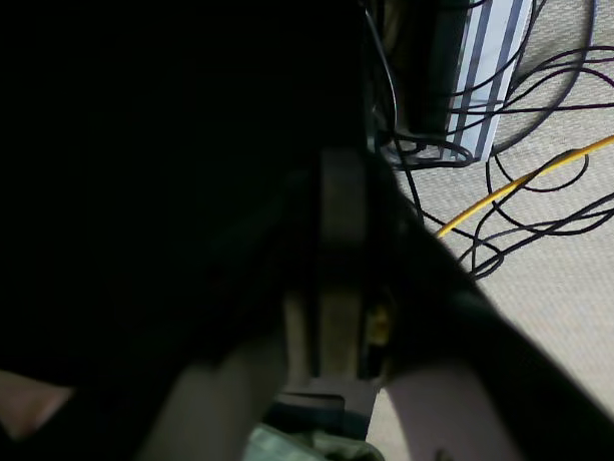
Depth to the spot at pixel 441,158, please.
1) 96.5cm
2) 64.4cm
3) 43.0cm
2)
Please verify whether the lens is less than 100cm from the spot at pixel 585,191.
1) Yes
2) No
1)
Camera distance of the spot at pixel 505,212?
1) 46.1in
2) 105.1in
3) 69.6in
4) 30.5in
4)
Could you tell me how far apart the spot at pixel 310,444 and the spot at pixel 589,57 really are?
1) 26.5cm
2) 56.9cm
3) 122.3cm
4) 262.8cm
2)
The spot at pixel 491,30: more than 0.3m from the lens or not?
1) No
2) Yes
2)
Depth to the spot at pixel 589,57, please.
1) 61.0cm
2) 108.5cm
1)
